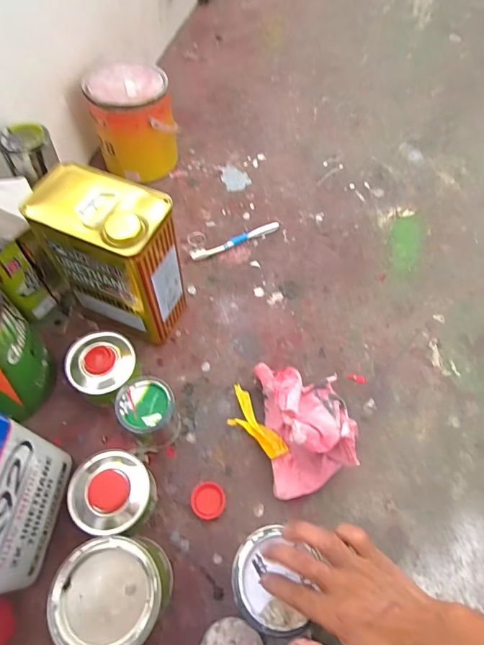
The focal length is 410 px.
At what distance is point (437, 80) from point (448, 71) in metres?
0.064

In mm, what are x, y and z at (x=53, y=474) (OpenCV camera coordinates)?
(-240, 193, 522)

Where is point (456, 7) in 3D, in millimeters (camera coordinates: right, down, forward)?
(694, -1017, 1324)

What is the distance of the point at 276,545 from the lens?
1.359 ft

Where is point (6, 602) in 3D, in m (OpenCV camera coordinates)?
(-0.294, 0.350, 0.513)

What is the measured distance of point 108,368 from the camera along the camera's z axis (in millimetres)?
609

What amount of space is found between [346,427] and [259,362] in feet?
0.600

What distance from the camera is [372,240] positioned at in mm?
818

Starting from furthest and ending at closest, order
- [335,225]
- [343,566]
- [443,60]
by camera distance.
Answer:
[443,60] > [335,225] > [343,566]

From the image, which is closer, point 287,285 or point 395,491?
point 395,491

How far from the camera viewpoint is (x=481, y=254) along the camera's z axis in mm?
806

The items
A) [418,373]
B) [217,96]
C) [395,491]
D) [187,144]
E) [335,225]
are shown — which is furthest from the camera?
[217,96]

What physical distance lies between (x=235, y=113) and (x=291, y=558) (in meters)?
0.959

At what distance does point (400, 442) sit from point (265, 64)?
102.1 centimetres

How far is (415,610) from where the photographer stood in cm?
36.9

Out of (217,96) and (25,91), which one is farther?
(217,96)

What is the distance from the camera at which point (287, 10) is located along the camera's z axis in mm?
1259

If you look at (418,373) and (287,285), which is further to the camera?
(287,285)

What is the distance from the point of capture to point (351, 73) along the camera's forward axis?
1.085 m

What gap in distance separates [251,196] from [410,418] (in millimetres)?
533

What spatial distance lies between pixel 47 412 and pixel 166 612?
1.089 ft

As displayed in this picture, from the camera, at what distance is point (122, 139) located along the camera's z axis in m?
0.785

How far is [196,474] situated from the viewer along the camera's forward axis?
59.7 cm
